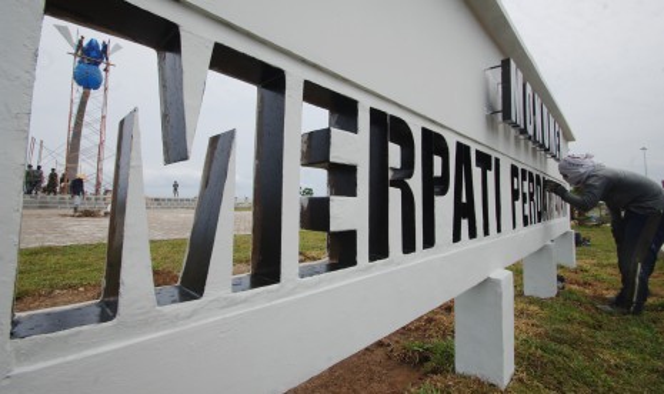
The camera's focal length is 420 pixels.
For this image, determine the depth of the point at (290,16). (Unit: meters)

1.284 m from the camera.

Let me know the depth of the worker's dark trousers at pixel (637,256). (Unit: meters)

The worker's dark trousers at pixel (637,256) sits about 3.504 m away.

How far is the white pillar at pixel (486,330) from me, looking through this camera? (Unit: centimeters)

226.8 cm.

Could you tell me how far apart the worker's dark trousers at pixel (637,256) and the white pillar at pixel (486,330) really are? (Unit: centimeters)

About 211.5 cm.

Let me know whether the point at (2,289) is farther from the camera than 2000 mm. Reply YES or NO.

NO.

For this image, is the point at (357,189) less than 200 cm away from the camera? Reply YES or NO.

YES.

